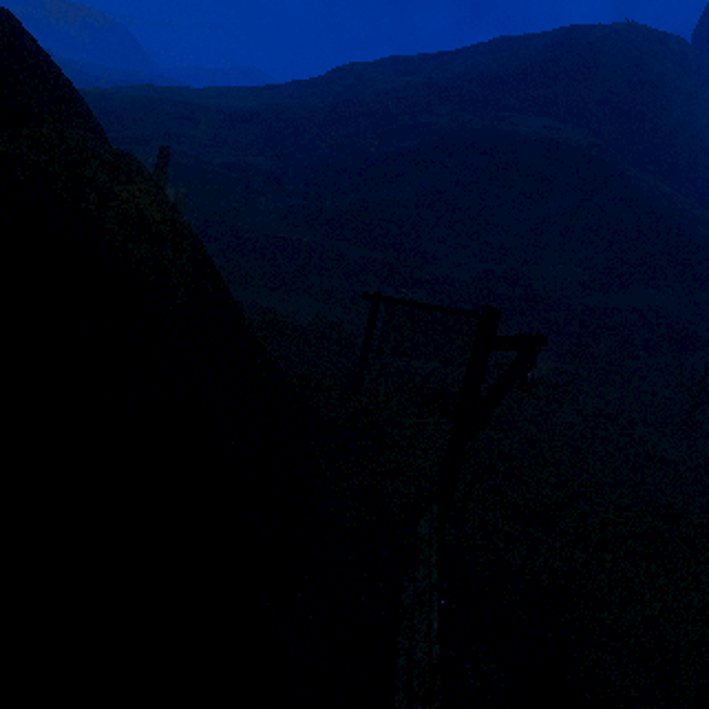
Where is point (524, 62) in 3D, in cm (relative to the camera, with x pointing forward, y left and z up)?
(5147, -1291, 2218)

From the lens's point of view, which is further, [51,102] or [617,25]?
[617,25]

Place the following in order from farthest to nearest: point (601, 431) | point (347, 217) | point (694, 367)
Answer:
point (347, 217) → point (694, 367) → point (601, 431)

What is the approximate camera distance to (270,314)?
18810 mm

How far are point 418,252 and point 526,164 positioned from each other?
383 inches

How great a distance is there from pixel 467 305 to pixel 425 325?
1480 cm

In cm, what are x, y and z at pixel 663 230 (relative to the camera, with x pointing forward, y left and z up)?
(3477, -1594, 636)

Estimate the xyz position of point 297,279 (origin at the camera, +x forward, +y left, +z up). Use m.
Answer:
(29.69, 2.35, 3.16)

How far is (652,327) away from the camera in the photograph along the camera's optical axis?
1130 inches

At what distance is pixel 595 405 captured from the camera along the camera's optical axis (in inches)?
765

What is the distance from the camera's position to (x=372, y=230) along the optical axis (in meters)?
34.6

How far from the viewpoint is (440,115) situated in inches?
1851

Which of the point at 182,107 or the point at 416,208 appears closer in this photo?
the point at 416,208

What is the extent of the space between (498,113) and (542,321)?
2410 centimetres

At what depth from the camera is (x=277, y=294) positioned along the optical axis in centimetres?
2589

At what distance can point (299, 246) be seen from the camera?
32457mm

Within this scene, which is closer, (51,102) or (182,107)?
(51,102)

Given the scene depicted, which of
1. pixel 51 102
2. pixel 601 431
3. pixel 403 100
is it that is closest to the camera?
pixel 51 102

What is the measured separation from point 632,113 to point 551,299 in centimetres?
2553

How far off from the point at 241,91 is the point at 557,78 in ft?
88.2

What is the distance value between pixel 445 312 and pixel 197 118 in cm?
4055

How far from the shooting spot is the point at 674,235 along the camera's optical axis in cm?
3437

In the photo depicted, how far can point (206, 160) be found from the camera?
43146mm
